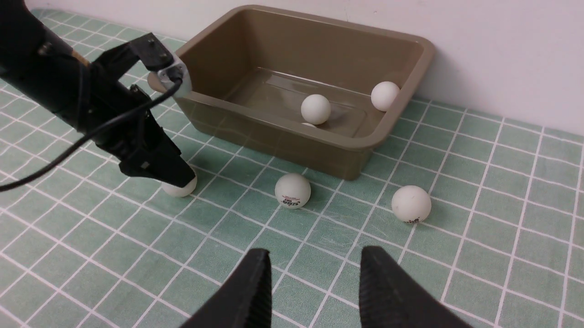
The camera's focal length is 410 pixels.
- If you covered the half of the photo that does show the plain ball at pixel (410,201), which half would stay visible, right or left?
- Left.
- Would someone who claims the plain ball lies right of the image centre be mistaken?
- No.
